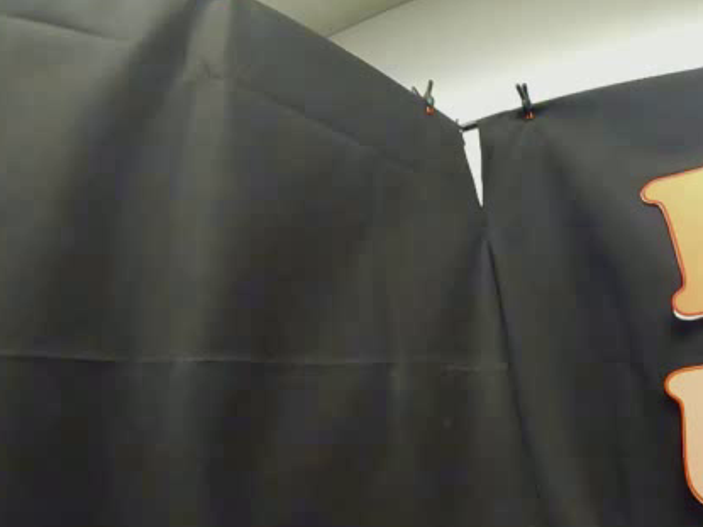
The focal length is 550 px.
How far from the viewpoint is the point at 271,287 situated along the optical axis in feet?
2.192

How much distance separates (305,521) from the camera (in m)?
0.567

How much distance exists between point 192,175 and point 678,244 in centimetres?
79.4

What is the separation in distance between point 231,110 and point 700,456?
943mm

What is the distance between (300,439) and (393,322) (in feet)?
0.868

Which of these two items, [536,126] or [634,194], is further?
[536,126]

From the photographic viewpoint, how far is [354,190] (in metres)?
0.842

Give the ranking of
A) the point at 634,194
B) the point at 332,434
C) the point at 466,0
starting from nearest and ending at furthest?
the point at 332,434 → the point at 634,194 → the point at 466,0

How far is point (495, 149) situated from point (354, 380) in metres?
0.718

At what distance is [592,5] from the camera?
56.44 inches

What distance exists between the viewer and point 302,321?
682 millimetres

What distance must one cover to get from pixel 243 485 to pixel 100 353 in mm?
219

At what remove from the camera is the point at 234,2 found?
721mm

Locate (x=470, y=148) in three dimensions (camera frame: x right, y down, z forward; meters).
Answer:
(0.259, -0.308, 1.217)

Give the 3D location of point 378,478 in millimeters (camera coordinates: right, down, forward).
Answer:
(24, 317, 661)

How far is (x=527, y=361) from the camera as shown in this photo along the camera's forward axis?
3.114ft

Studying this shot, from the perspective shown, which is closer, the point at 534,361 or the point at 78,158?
the point at 78,158

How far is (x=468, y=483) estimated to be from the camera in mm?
769

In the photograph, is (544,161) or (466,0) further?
(466,0)

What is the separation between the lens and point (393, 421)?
0.722 m

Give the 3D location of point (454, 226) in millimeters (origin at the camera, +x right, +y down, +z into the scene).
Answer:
(195, -83, 1027)

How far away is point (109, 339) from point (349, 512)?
372 mm

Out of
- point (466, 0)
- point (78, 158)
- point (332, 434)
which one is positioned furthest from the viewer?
point (466, 0)
